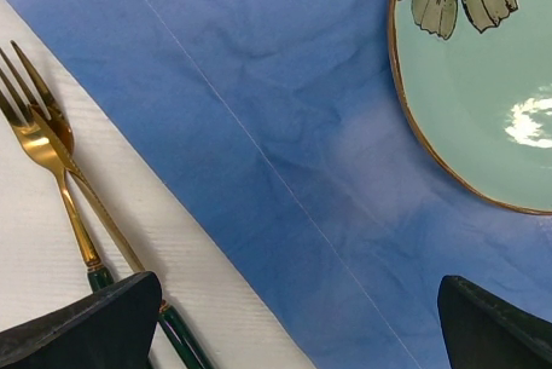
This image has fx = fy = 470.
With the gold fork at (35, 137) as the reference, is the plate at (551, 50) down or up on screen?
Up.

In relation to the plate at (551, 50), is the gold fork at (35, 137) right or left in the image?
Left.

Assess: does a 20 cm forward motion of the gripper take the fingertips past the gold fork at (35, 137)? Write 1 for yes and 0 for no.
1

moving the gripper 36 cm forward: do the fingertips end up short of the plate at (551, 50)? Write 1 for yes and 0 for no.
0

